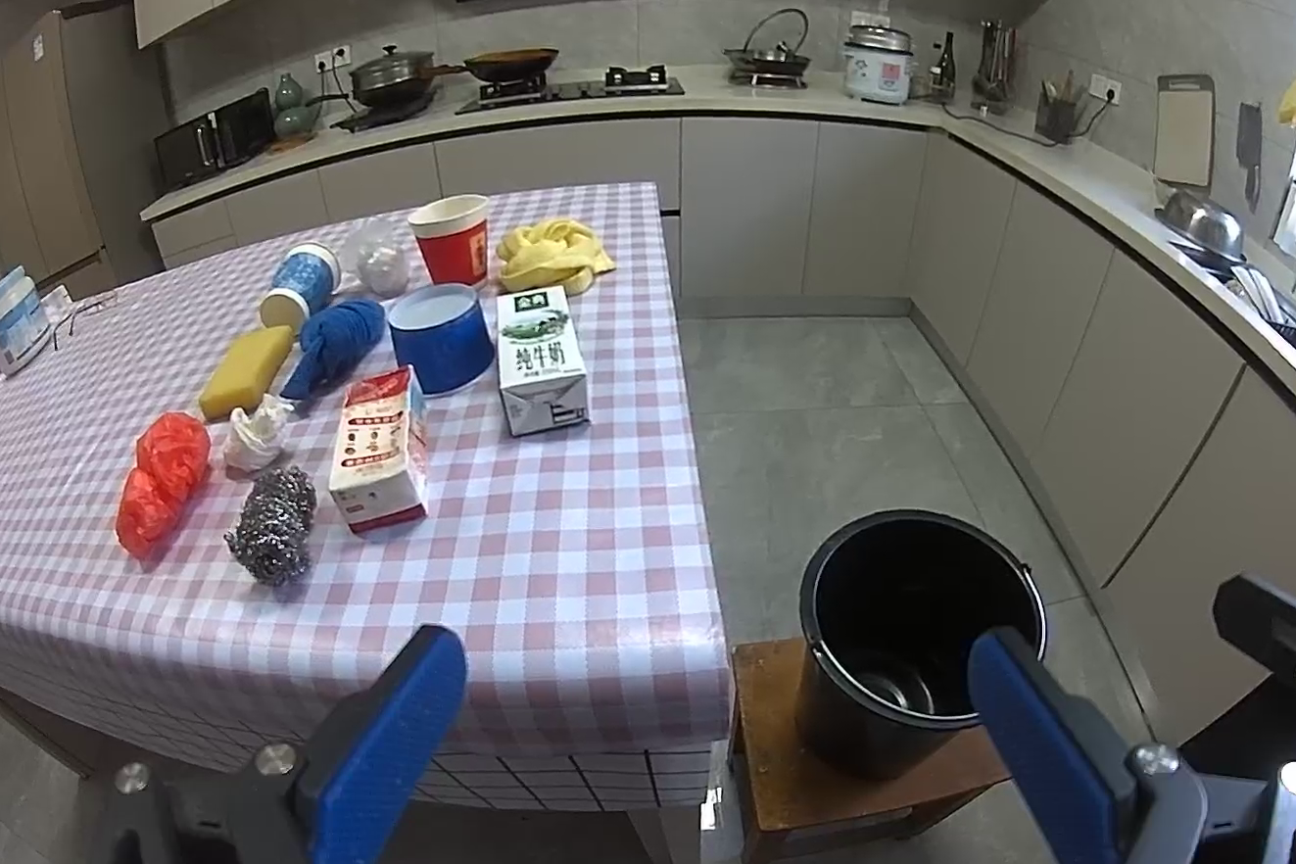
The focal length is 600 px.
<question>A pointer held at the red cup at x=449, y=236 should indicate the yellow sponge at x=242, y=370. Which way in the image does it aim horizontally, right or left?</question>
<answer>Left</answer>
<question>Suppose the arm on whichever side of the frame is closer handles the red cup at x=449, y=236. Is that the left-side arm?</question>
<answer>Yes</answer>
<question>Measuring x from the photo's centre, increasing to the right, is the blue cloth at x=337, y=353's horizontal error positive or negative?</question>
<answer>Negative</answer>
